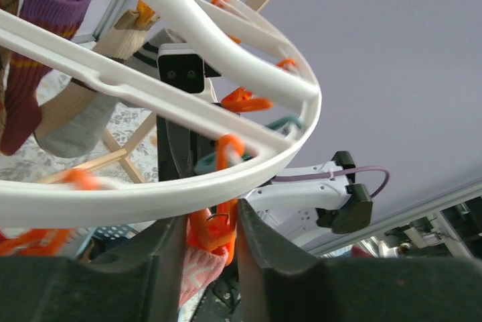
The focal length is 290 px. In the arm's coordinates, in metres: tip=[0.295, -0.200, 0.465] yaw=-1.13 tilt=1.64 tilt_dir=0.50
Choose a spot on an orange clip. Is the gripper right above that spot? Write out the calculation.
Orange clip: pixel (219, 231)
Going straight down, the gripper lands at: (211, 200)
Gap right in the picture ≈ 0.006 m
Gap up in the picture ≈ -0.016 m
Picture right, in the arm's axes = (cos(yaw), sin(yaw)) = (cos(-1.13), sin(-1.13)) = (0.427, -0.904)
Picture up, in the arm's axes = (-sin(yaw), cos(yaw)) = (0.904, 0.427)
Move = gap right · picture right + gap up · picture up = 0.006 · (0.427, -0.904) + (-0.016) · (0.904, 0.427) = (-0.012, -0.012) m
Target = tip + move = (0.295, -0.200) + (-0.012, -0.012) = (0.283, -0.212) m
Distance to move = √((-0.012)² + (-0.012)²) = 0.017 m
Lined up (within 0.02 m)? 0.017 < 0.02, so yes
